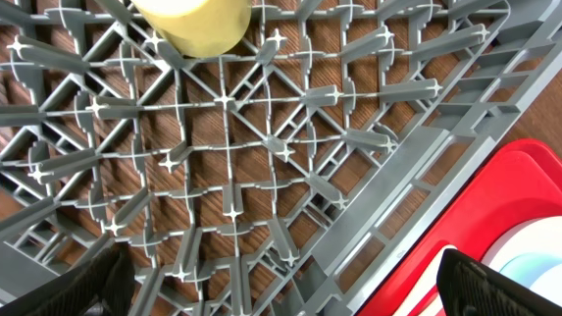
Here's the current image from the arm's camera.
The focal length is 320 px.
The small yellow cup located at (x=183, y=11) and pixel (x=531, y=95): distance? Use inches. 9.8 inches
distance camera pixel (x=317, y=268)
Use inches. 11.5 inches
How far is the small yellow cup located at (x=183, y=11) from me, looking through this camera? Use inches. 6.6 inches
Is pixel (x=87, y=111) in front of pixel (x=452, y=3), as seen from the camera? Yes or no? yes
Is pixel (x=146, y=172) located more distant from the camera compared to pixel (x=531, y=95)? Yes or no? yes
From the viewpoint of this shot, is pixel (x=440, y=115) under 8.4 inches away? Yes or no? no
